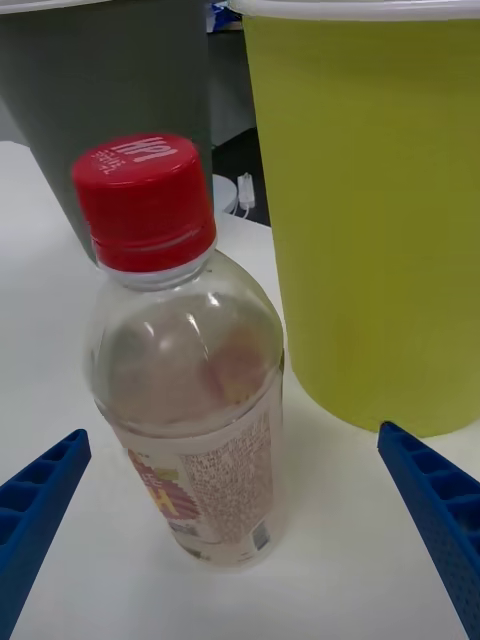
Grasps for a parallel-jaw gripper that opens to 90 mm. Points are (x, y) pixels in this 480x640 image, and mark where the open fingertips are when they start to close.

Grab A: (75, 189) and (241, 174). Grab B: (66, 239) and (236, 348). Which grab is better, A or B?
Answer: B

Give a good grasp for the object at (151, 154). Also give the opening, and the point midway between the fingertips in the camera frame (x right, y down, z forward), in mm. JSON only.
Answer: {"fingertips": [[52, 299], [276, 264]], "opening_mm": 59, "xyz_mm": [-19, -11, 103]}

